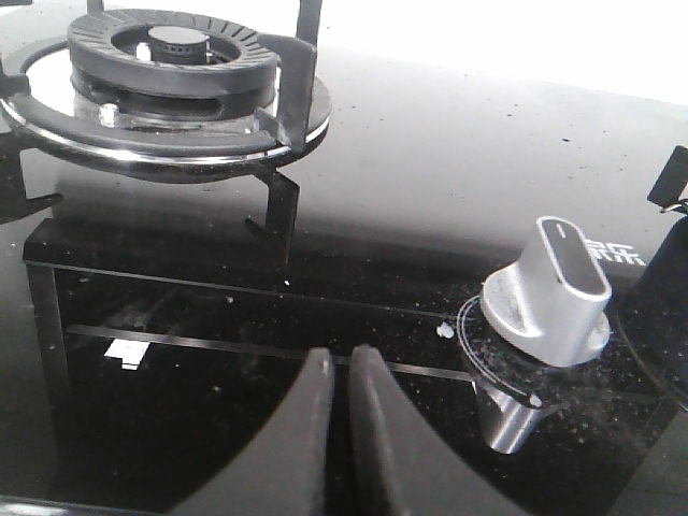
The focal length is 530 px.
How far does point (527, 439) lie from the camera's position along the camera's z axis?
155 millimetres

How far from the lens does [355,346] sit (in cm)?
17.4

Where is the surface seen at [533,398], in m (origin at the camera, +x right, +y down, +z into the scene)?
(0.060, 0.051, 0.168)

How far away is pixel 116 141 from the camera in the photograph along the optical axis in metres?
0.242

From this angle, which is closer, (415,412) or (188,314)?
(415,412)

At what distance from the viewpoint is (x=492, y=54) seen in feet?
1.888

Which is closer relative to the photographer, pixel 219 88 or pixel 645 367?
pixel 645 367

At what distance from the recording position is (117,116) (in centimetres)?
26.0

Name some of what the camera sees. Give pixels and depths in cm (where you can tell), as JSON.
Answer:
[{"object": "burner", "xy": [172, 63]}, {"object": "knob", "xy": [549, 291], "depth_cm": 16.2}]

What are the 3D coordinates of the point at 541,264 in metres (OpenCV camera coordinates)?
(0.063, 0.009, 0.170)

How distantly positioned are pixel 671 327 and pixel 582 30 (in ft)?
1.465

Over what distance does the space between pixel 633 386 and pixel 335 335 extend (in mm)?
101

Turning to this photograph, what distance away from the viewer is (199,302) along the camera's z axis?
0.180m

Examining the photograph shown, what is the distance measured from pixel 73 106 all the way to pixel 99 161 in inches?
1.75

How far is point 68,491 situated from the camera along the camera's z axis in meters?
0.123

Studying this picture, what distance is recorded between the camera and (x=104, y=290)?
0.178 metres

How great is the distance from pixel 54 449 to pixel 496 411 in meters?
0.121

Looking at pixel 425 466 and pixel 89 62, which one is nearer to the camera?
pixel 425 466
